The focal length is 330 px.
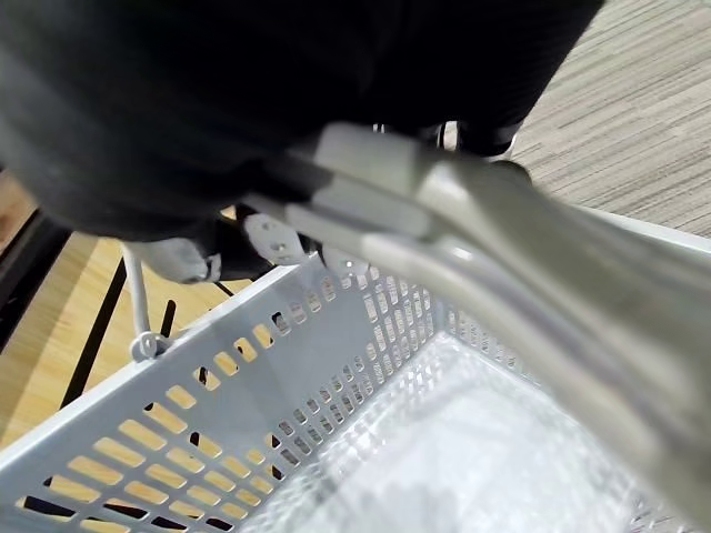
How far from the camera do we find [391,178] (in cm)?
6.1

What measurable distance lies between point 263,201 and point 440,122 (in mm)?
46

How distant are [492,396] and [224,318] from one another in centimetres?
24.1

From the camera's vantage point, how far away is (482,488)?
26.1 cm

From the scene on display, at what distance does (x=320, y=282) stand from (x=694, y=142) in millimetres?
1015

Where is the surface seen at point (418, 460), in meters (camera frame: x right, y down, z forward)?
(0.061, 0.153, 0.284)

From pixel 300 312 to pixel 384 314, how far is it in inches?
3.37

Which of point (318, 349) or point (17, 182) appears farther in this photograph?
point (318, 349)

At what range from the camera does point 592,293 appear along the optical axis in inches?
2.04

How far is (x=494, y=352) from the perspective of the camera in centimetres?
31.2

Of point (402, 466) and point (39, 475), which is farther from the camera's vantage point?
point (402, 466)

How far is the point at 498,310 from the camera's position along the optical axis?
0.189ft

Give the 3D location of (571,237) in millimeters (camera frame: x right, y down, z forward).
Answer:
(37, -7, 55)

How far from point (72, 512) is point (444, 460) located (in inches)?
9.85

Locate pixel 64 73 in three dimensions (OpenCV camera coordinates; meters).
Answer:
(-0.037, -0.027, 0.044)

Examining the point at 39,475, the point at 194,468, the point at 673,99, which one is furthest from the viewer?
the point at 673,99

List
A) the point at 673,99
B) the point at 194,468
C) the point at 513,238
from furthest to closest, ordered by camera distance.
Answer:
the point at 673,99 > the point at 194,468 > the point at 513,238

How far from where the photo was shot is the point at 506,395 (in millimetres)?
296

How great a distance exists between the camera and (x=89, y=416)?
16.2 cm

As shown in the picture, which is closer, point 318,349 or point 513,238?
point 513,238

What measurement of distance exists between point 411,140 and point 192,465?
23.4cm

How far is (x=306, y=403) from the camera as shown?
265mm

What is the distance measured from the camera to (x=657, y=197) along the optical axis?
2.358 feet
